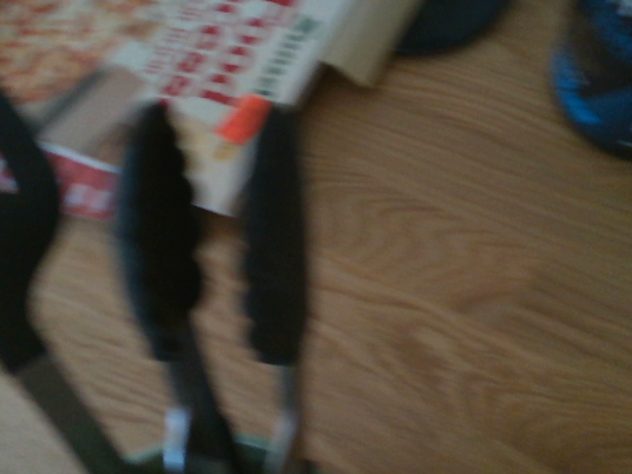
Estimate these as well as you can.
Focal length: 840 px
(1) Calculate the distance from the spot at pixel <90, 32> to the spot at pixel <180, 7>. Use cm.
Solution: Approx. 5.9 centimetres
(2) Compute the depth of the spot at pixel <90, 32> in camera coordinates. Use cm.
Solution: Approx. 52.0 centimetres
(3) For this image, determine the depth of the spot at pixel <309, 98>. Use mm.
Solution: Approx. 503 millimetres
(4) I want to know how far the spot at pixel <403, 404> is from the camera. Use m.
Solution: Approx. 0.440 metres
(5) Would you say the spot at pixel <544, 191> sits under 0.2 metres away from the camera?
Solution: No
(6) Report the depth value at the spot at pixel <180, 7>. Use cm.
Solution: Approx. 51.6 centimetres
